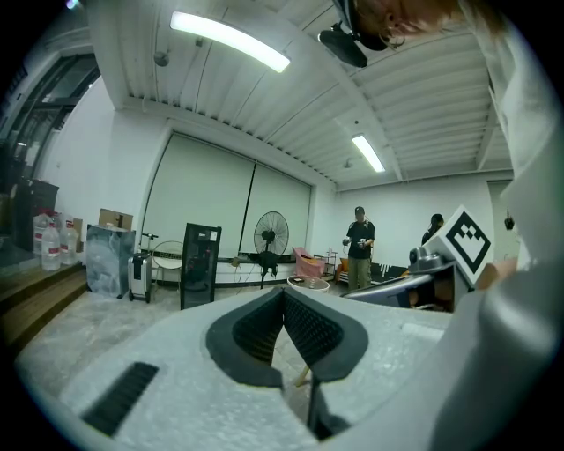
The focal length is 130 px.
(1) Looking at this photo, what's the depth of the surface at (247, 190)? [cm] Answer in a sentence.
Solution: The camera sees the surface at (247, 190) at a depth of 277 centimeters.
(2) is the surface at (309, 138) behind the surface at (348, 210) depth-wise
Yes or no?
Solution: No
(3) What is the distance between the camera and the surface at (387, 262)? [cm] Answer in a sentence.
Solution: The surface at (387, 262) appears at a camera distance of 264 centimeters.
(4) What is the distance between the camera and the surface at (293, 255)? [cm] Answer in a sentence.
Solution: The picture puts the surface at (293, 255) at a depth of 342 centimeters.
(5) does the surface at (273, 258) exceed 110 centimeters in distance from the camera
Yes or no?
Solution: Yes
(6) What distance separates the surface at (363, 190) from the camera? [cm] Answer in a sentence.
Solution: The estimated depth of the surface at (363, 190) from the camera is 346 centimeters.
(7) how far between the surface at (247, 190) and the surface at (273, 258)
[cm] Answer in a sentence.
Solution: A string stretched from the surface at (247, 190) to the surface at (273, 258) would measure 156 centimeters.
